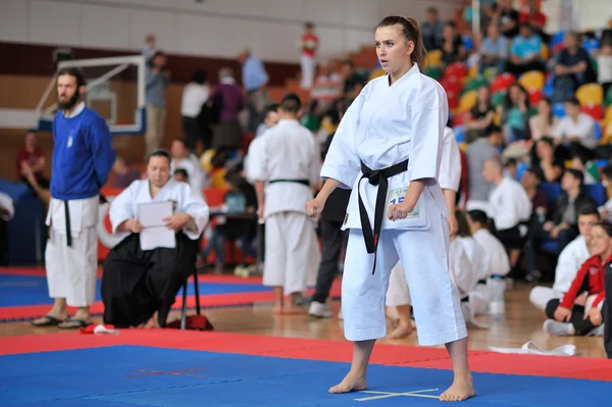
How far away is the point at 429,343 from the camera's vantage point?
3.94 m

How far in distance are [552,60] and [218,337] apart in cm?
1024

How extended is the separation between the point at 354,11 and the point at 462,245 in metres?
14.5

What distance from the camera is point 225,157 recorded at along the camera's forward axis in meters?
16.3

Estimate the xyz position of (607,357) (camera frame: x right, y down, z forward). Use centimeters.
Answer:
(166, 85, 541)

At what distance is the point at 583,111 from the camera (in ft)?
44.7

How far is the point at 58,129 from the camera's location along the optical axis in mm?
7113

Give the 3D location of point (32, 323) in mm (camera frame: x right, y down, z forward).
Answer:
(-1994, 876, 7164)

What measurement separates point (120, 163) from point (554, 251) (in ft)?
22.8

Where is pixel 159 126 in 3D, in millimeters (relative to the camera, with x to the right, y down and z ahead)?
(-2575, -1346, 17312)

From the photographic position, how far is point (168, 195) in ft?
22.6

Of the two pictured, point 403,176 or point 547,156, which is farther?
point 547,156

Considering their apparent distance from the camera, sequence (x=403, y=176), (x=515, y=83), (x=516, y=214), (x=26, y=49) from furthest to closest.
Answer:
1. (x=26, y=49)
2. (x=515, y=83)
3. (x=516, y=214)
4. (x=403, y=176)

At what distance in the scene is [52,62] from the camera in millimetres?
16953

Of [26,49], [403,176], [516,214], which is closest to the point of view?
[403,176]

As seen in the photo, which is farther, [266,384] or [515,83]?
[515,83]

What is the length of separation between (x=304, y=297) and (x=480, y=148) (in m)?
3.72

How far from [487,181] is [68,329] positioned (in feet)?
20.9

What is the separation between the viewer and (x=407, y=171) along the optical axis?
4.02 meters

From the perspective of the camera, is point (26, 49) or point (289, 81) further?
point (289, 81)

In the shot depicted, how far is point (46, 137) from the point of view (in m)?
16.9

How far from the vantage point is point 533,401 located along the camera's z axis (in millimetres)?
3793

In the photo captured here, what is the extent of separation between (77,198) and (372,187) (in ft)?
11.3
